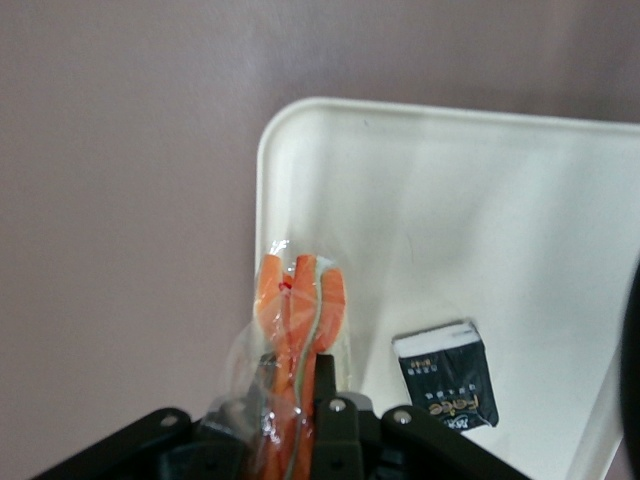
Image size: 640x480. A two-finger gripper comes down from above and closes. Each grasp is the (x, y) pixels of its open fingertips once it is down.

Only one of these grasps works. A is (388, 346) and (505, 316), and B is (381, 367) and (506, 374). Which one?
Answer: B

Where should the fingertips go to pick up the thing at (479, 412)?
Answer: [[388, 386], [501, 363]]

